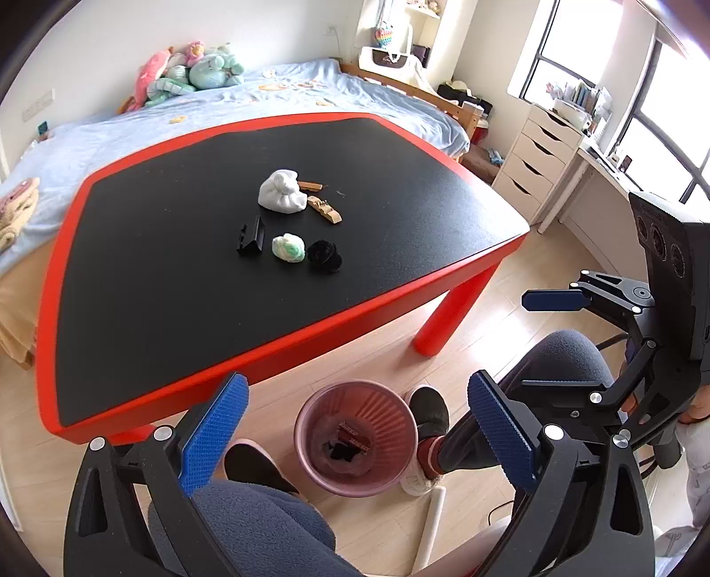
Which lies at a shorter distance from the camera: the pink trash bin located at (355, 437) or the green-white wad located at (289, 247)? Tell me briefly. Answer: The nearer one is the green-white wad.
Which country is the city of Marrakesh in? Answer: Morocco
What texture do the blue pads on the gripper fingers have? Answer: A fine raised grid texture
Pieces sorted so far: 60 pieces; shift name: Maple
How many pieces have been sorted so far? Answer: 60 pieces
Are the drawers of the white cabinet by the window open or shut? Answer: The drawers are shut.
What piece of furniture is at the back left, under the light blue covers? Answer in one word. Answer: Bed
